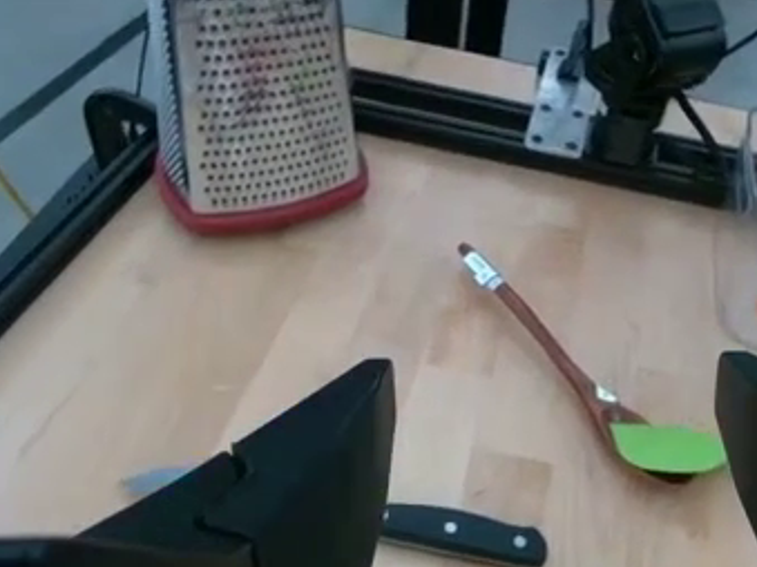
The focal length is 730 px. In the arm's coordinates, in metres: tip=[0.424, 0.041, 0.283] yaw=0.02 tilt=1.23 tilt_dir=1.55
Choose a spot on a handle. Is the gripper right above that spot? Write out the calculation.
Handle: at (449, 532)
Going straight down, the gripper lands: below the image
Gap right in the image ≈ 0.003 m
Gap up in the image ≈ 0.121 m
Image right, in the arm's axes = (cos(yaw), sin(yaw)) = (cos(0.02), sin(0.02)) = (1.000, 0.020)
Image up, in the arm's axes = (-sin(yaw), cos(yaw)) = (-0.020, 1.000)
Move = gap right × image right + gap up × image up = 0.003 × (1.000, 0.020) + 0.121 × (-0.020, 1.000) = (0.001, 0.121) m
New position = tip + move = (0.424, 0.041) + (0.001, 0.121) = (0.425, 0.162) m
Distance to move = √(0.001² + 0.121²) = 0.121 m
Lined up (within 0.02 m)? 0.121 ≥ 0.02, so no
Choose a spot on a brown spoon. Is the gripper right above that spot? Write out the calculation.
Brown spoon: at (608, 414)
Going straight down, the gripper lands: below the image
Gap right in the image ≈ 0.097 m
Gap up in the image ≈ 0.206 m
Image right, in the arm's axes = (cos(yaw), sin(yaw)) = (cos(0.02), sin(0.02)) = (1.000, 0.020)
Image up, in the arm's axes = (-sin(yaw), cos(yaw)) = (-0.020, 1.000)
Move = gap right × image right + gap up × image up = 0.097 × (1.000, 0.020) + 0.206 × (-0.020, 1.000) = (0.093, 0.208) m
New position = tip + move = (0.424, 0.041) + (0.093, 0.208) = (0.517, 0.249) m
Distance to move = √(0.093² + 0.208²) = 0.228 m
Lined up (within 0.02 m)? 0.228 ≥ 0.02, so no
